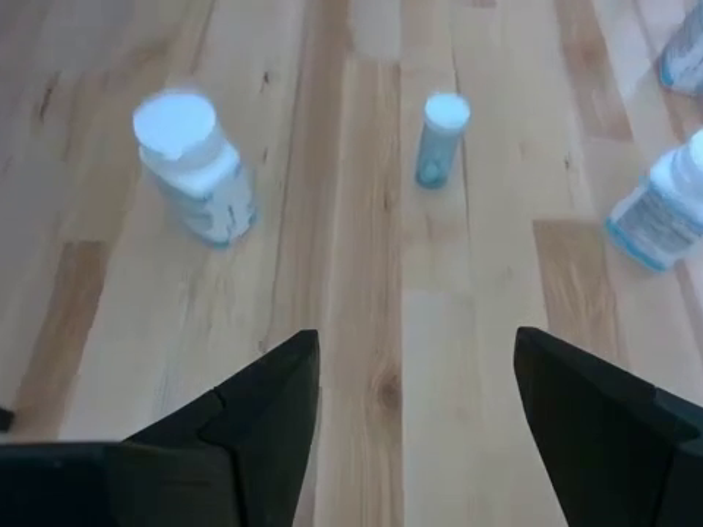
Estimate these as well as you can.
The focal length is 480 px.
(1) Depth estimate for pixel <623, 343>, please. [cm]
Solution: 27.0
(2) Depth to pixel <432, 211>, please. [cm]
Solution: 31.2
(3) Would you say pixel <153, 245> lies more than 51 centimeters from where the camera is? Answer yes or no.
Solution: no
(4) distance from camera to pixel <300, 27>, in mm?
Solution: 393
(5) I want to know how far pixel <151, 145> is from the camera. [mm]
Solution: 226
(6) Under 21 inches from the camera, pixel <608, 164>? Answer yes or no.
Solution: yes
